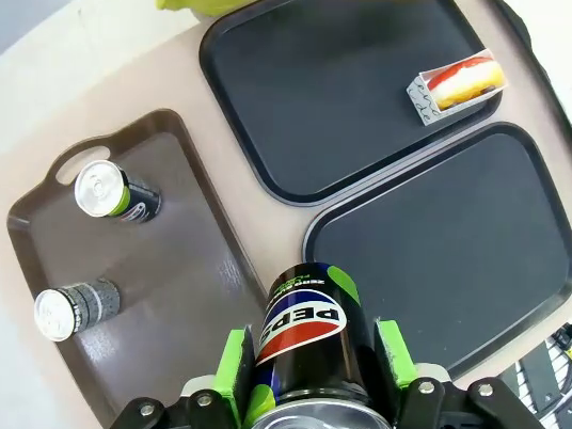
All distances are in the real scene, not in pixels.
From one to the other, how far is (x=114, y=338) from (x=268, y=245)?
0.758 feet

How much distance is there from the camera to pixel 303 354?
0.448ft

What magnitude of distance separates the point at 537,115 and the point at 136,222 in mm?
539

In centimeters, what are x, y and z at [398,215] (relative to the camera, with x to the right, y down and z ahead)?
(13.1, 0.0, 43.7)

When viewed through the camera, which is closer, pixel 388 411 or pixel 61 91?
pixel 388 411

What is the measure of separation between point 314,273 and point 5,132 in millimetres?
518

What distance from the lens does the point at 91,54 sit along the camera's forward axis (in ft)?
1.488

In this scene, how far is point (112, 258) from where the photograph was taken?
0.442 meters

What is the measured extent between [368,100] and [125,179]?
28.6cm

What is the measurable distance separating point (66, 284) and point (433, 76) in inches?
19.97

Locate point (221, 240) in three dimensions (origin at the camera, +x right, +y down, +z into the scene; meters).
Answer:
(-0.074, 0.030, 0.440)

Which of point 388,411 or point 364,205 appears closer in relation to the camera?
point 388,411

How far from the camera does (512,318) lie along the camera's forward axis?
1.416 feet

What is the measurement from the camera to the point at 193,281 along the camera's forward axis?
1.441 feet

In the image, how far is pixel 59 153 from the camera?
0.450m

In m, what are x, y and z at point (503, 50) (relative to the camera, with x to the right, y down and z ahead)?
(0.293, -0.228, 0.438)

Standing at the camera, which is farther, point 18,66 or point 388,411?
point 18,66

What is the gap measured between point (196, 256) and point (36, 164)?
0.870 feet

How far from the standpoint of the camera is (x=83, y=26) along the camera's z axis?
45.5 cm

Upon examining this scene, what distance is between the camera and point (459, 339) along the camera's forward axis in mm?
432

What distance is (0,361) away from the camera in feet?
1.463
